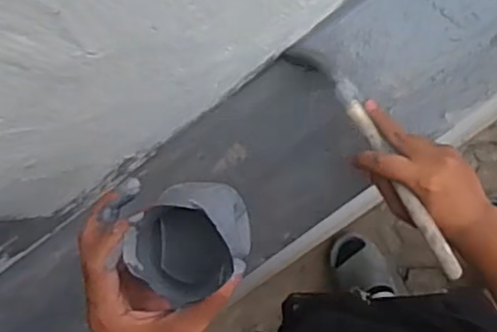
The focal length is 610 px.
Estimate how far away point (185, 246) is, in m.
0.383
